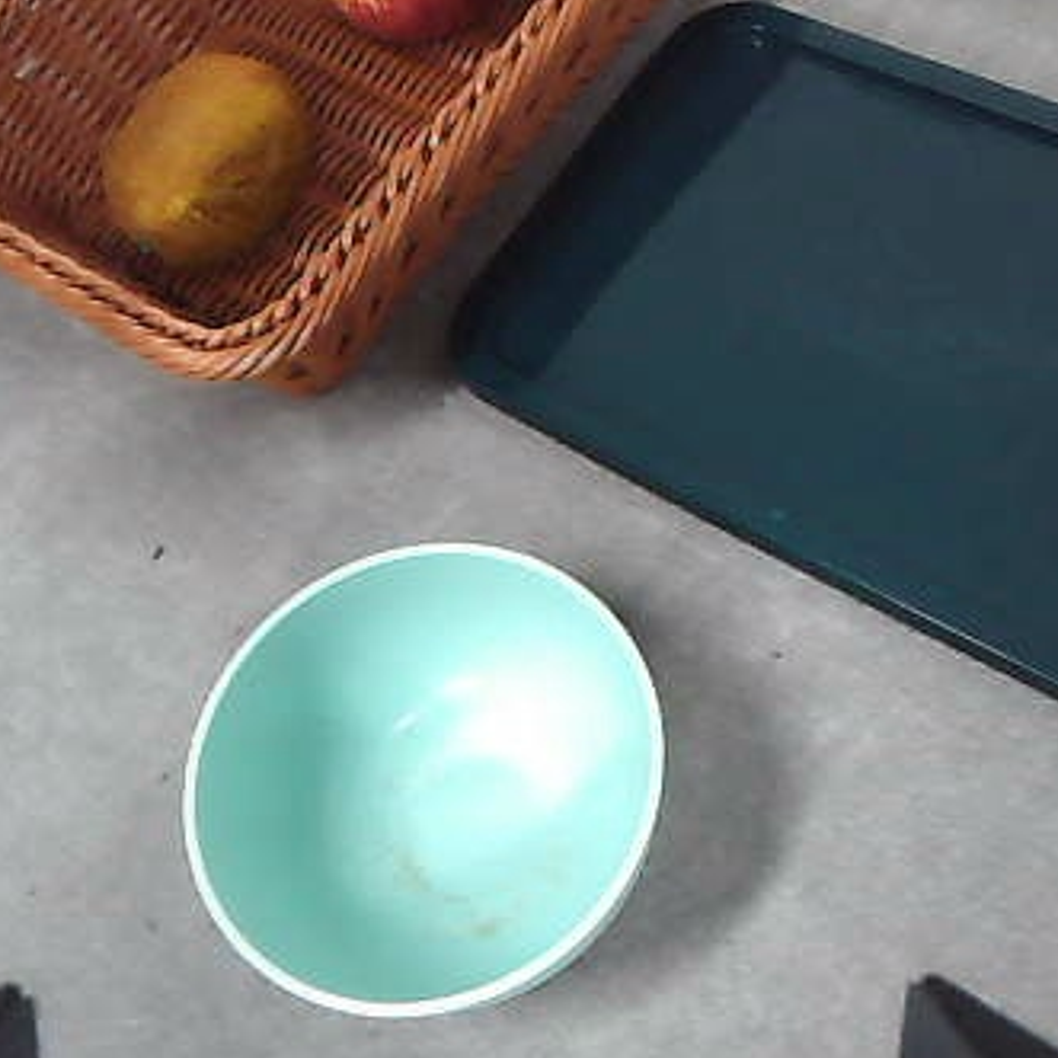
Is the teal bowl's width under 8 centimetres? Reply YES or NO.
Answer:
NO
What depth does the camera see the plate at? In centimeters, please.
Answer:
41.0 centimetres
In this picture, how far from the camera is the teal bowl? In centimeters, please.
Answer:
40.3 centimetres
